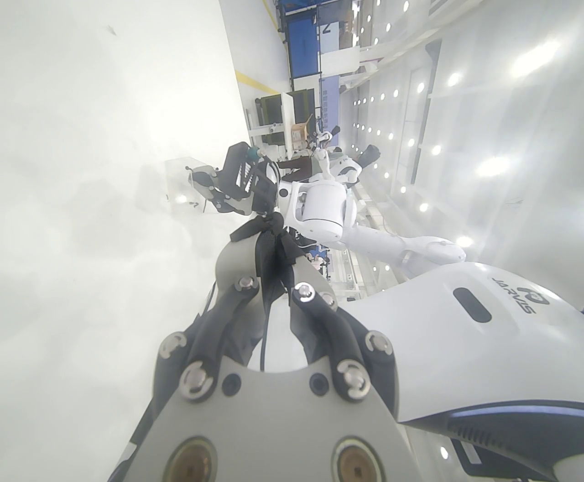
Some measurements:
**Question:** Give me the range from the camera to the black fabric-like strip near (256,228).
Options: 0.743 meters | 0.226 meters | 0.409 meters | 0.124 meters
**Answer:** 0.124 meters

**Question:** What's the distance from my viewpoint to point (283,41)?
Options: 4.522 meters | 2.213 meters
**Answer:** 4.522 meters

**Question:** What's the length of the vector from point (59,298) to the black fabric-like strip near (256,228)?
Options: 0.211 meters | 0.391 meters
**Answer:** 0.211 meters

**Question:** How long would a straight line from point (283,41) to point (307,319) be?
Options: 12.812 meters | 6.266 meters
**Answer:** 6.266 meters

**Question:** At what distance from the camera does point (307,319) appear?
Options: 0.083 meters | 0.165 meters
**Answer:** 0.083 meters

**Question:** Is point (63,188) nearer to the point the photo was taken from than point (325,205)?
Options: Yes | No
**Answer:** Yes

